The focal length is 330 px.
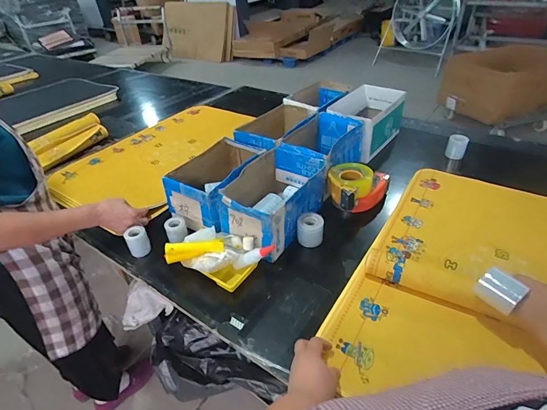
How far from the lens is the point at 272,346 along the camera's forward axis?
0.658 m

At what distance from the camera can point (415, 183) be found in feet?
3.391

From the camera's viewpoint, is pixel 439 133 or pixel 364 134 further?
pixel 439 133

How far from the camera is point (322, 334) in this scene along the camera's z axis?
2.112ft

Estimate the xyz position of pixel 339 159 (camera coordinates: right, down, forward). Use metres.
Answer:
(0.201, -0.140, 1.023)

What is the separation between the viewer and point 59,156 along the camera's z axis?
1.310m

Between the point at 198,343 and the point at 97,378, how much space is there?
39.6 centimetres

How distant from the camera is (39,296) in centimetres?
85.8

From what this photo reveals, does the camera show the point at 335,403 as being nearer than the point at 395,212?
Yes

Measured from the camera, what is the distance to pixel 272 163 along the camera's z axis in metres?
0.992

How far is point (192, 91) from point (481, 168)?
1.574 metres

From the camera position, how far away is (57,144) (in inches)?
51.42

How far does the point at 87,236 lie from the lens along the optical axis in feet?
3.002

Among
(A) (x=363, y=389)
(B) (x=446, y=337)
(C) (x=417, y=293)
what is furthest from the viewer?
(C) (x=417, y=293)

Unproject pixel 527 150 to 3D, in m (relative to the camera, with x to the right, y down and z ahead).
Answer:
(0.884, -0.190, 1.164)

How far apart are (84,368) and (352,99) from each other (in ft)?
4.732

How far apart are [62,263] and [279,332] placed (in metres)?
0.638

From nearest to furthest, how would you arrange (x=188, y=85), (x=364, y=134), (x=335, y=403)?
1. (x=335, y=403)
2. (x=364, y=134)
3. (x=188, y=85)

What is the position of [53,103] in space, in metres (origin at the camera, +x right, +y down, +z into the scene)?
(-1.387, -0.645, 2.109)

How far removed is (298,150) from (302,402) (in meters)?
0.666

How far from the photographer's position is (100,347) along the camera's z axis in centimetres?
122.5

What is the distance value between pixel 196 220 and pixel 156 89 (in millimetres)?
1610

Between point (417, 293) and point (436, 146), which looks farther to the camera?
point (436, 146)
